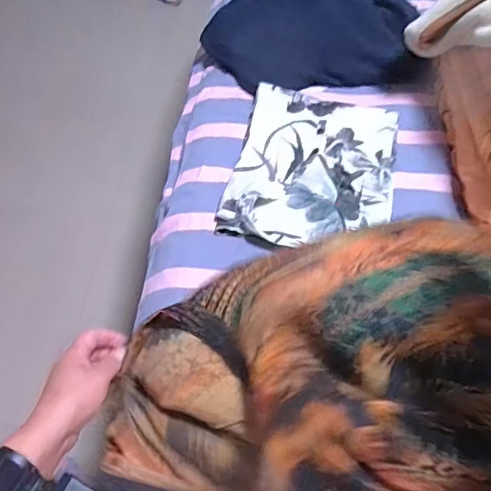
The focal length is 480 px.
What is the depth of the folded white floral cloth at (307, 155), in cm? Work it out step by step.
Edge pixels: (226, 183), (390, 219)
Physical size ~ 26.7 cm
Size in pixels = sqrt((390 - 226)**2 + (219 - 183)**2) = 168 px
Depth = focal length * physical size / size in pixels = 480 * 26.7 / 168 = 76.3 cm
